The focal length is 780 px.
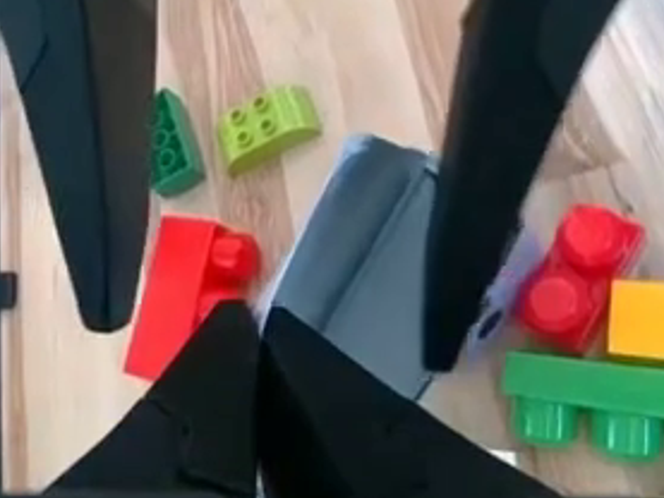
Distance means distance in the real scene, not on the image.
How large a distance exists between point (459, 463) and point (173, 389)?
0.027 m

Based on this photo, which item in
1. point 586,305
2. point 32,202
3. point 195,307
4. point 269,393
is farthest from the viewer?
point 32,202

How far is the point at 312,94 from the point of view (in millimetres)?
472

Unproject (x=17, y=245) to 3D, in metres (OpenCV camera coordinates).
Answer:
(-0.227, -0.002, 0.535)

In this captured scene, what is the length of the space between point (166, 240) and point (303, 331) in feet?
1.192

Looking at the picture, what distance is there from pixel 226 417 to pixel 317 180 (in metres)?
0.389

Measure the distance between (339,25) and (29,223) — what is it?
0.845 feet

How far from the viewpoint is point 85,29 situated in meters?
0.097

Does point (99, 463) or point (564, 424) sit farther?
point (564, 424)

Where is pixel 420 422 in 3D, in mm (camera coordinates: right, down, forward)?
(8, 16, 74)

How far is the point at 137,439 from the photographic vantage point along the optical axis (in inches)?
2.58

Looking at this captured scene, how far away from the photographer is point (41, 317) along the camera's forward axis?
0.509 metres

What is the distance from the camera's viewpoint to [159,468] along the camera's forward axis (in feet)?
0.200

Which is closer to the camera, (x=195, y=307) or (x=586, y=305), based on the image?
(x=586, y=305)

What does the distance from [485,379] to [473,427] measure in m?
0.023

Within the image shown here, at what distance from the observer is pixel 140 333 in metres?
0.439

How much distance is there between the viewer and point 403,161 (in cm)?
12.0

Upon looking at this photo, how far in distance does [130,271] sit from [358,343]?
0.115ft

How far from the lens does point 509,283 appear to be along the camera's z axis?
1.180ft

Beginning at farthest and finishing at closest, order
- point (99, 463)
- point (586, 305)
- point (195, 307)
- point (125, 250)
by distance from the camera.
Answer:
1. point (195, 307)
2. point (586, 305)
3. point (125, 250)
4. point (99, 463)

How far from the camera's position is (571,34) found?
94mm

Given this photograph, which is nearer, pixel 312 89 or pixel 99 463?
pixel 99 463

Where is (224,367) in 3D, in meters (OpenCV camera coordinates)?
(-0.012, 0.013, 0.083)
